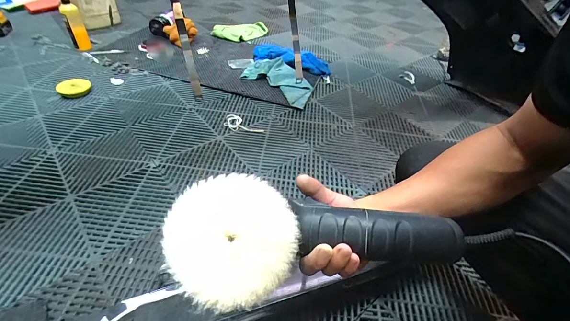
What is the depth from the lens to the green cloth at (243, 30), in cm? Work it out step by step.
Opposite edges: (210, 34), (268, 30)
Physical size across the view ≈ 29.7 cm
Size in pixels = √((268 − 210)² + (34 − 30)²) = 58 px
Focal length ≈ 290 px
Distance from the camera = focal length × physical size / size in pixels = 290 × 29.7 / 58 = 148.5 cm
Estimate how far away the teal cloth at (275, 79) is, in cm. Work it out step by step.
Opposite edges: (249, 65), (308, 98)
Physical size across the view ≈ 26.7 cm
Size in pixels = √((308 − 249)² + (98 − 65)²) = 68 px
Distance from the camera = focal length × physical size / size in pixels = 290 × 26.7 / 68 = 113.9 cm
